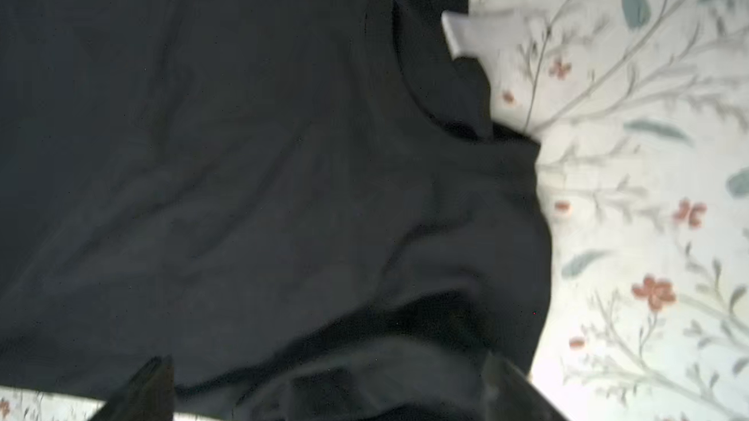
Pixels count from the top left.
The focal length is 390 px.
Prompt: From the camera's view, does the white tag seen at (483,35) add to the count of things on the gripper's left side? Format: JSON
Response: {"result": "no"}

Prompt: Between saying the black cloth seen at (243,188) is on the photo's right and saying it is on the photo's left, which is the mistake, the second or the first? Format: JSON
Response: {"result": "the first"}

